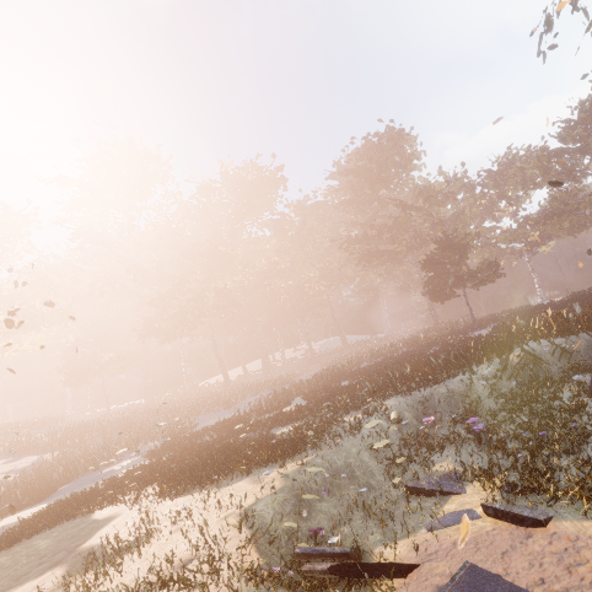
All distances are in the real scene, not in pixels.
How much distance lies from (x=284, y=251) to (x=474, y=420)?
2028 inches

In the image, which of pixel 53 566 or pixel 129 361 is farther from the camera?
pixel 129 361

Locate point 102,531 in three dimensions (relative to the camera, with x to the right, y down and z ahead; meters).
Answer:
(-5.75, 7.00, 12.54)

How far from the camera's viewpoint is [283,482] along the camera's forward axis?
10294 mm

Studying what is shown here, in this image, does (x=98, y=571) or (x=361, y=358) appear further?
(x=361, y=358)

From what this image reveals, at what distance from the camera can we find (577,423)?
9.94 m

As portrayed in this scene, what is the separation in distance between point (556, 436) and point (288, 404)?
18906 millimetres

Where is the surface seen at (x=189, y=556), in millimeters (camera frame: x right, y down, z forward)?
(-2093, 5191, 8299)

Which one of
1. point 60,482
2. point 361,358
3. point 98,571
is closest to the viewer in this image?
point 98,571

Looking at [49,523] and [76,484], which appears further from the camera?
[76,484]

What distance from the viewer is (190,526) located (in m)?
9.86

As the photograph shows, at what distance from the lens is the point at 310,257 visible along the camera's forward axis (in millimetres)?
59128

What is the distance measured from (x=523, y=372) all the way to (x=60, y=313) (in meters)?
50.1

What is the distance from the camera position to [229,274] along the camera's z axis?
58.2 m

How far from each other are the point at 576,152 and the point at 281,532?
4639cm

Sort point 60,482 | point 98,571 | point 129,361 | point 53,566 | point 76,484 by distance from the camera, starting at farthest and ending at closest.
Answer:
point 129,361
point 60,482
point 76,484
point 53,566
point 98,571

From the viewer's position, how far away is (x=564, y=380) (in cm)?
1341

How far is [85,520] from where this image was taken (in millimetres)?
14138

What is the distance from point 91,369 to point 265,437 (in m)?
45.7

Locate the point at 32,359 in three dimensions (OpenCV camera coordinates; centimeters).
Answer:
(-4418, 1040, 6957)

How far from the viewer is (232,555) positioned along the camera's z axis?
7.77 meters

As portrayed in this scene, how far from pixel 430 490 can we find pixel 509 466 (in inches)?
77.4

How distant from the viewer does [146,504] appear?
1350 cm
